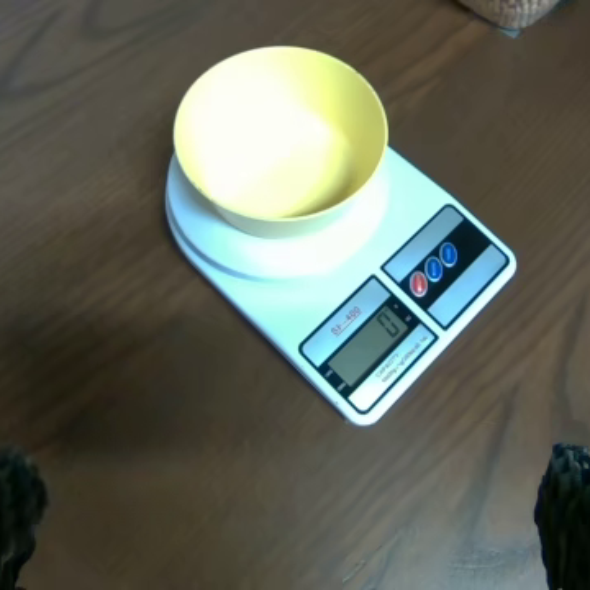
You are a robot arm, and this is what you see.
Operator: Check whether the width of the pale yellow-green bowl is under 5.2 cm. Return a boolean.
Robot: False
Operator: If I drew a straight line from the pale yellow-green bowl at pixel x=281, y=125 to the white scale at pixel x=361, y=294, how long would it be in centimeters? Digits only.
Robot: 11.8
